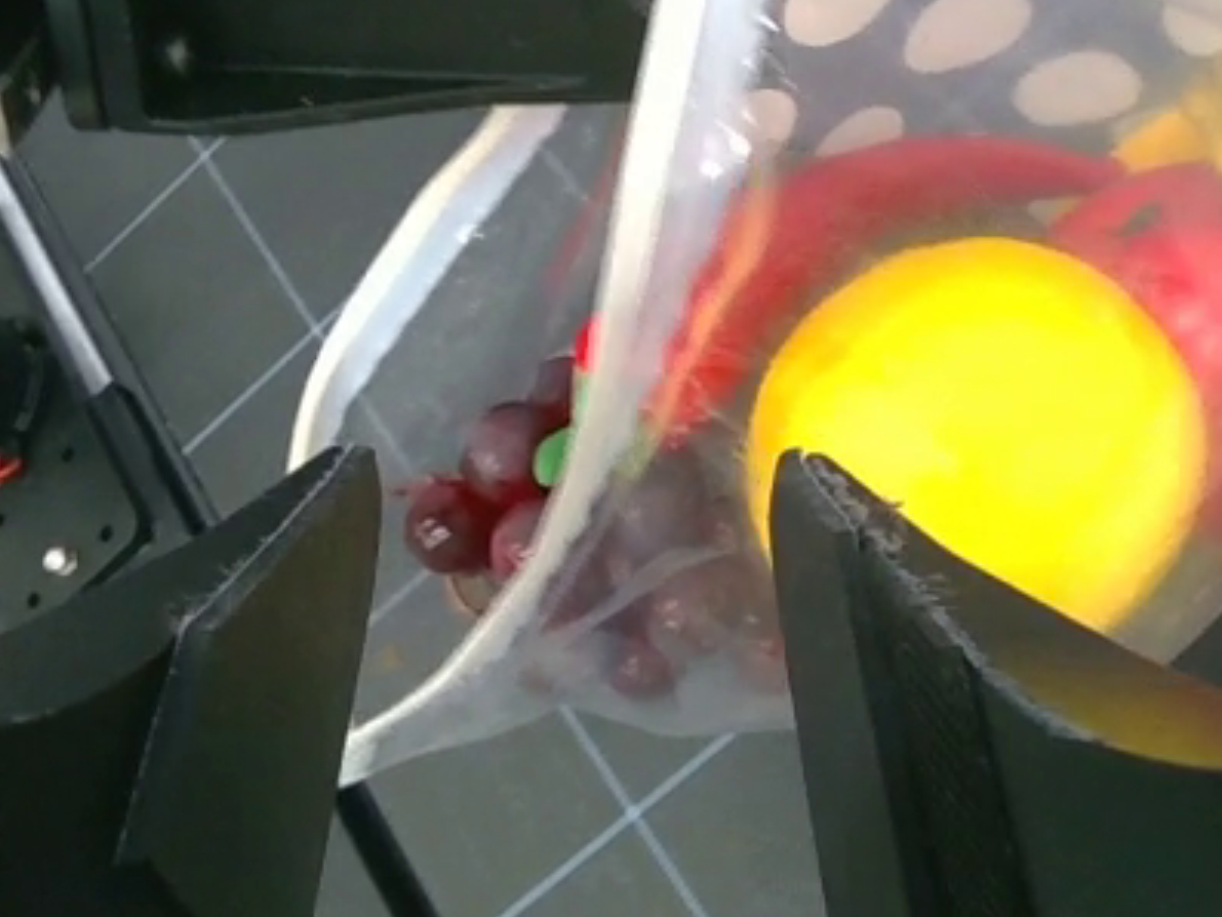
In this photo, the way the round yellow fruit at 980,380 must go, left or right, to reach the red fruit at 447,521 is left.
the on-screen vertical direction for getting the round yellow fruit at 980,380 to the red fruit at 447,521 is down
